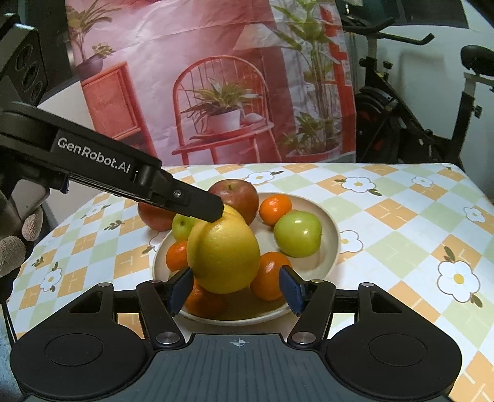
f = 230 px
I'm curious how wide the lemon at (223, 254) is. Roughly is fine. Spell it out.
Forty-four millimetres.
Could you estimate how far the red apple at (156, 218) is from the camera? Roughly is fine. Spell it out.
Three hundred two millimetres.
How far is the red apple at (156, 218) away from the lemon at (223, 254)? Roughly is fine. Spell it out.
Two hundred three millimetres.
